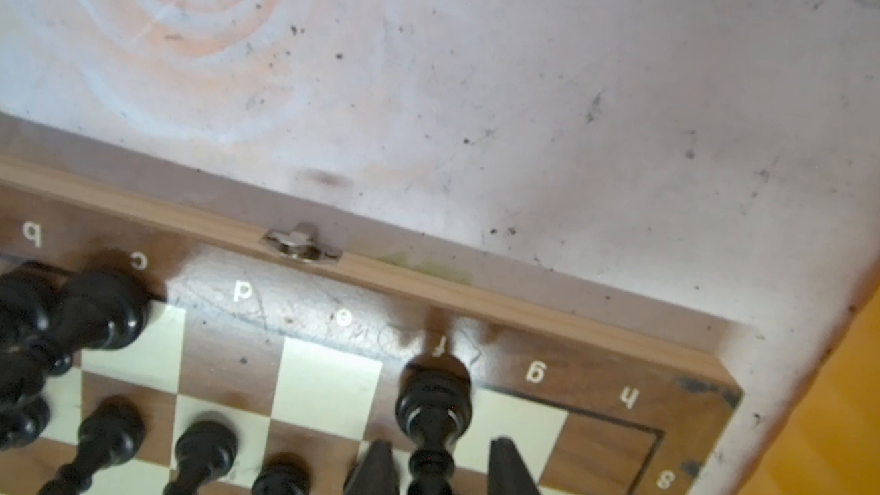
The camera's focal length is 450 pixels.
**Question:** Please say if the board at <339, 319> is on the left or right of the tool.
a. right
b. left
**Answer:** b. left

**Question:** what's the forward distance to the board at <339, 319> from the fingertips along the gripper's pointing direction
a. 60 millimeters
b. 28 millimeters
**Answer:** b. 28 millimeters

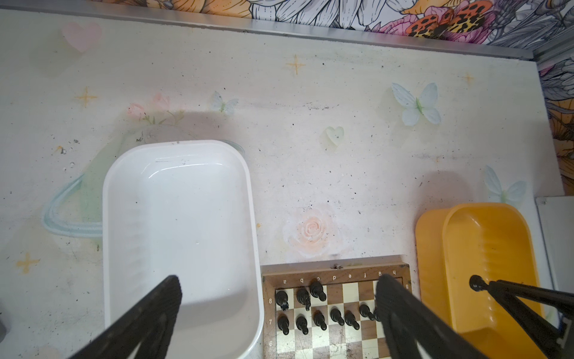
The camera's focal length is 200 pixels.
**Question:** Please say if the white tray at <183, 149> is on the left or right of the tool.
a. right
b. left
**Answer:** b. left

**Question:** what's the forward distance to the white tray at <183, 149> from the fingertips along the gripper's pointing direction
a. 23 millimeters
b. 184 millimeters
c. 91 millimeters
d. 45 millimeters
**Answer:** b. 184 millimeters

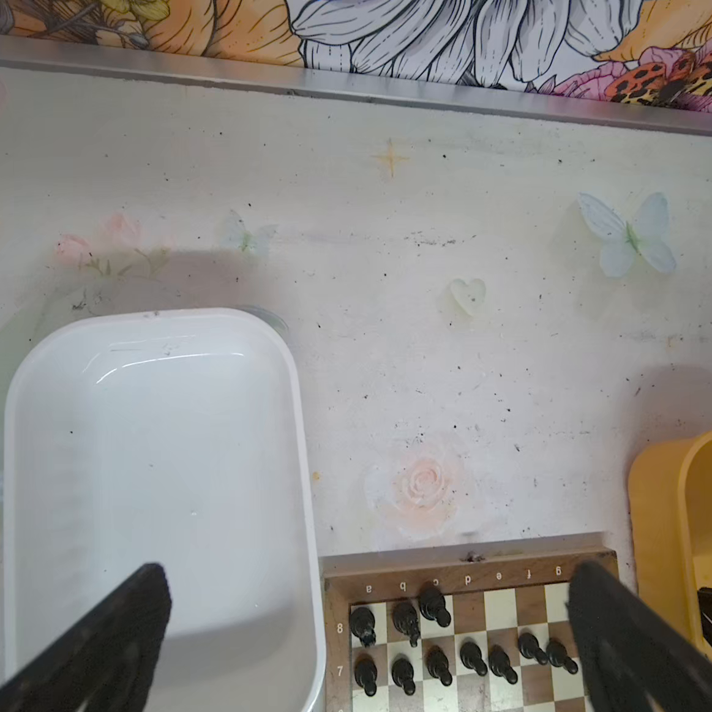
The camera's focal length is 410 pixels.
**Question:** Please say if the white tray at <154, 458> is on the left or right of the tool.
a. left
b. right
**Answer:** a. left

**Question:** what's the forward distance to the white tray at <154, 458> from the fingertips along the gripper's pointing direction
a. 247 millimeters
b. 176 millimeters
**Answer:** b. 176 millimeters

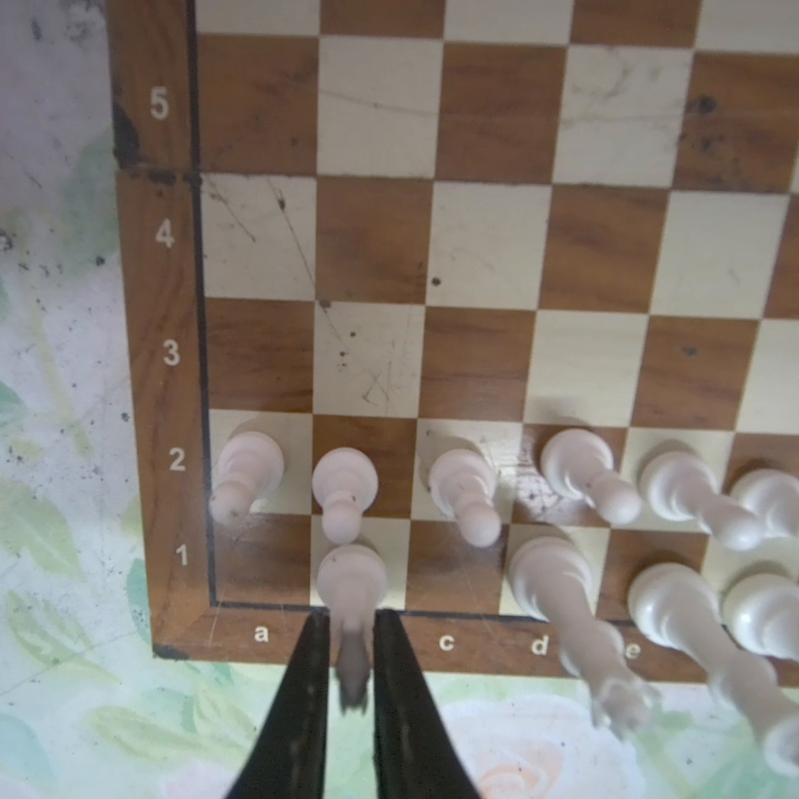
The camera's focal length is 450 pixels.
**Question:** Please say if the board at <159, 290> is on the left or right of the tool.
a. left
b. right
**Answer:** a. left

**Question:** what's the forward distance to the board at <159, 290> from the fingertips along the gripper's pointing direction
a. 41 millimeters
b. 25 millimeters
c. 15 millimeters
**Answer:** a. 41 millimeters

